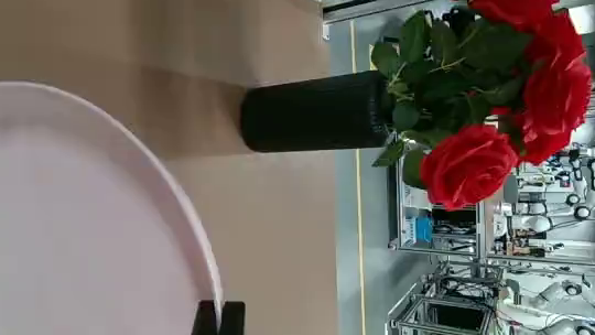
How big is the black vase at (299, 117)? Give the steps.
Actual size ≈ 19.6 cm
Edge pixels: (241, 125), (387, 107)
Size in the image = √((387 − 241)² + (125 − 107)²) = 147 px
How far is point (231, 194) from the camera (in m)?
0.58
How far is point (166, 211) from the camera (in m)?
0.16
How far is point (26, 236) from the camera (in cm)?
18.5
